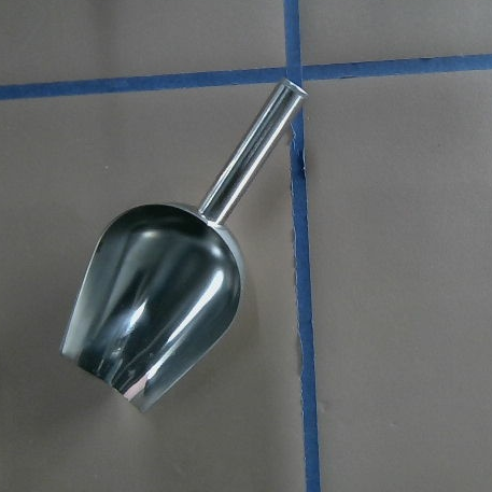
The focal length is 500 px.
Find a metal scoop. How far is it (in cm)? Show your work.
Position in the image: (156, 297)
Opposite edges: (97, 376), (301, 88)
Size in pixels = √((301 − 97)² + (376 − 88)²) = 353 px
Physical size ≈ 22.7 cm
Distance = focal length × physical size ÷ size in pixels = 500 × 22.7 ÷ 353 = 32.2 cm
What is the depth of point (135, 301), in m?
0.315
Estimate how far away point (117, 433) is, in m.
0.352
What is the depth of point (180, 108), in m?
0.344
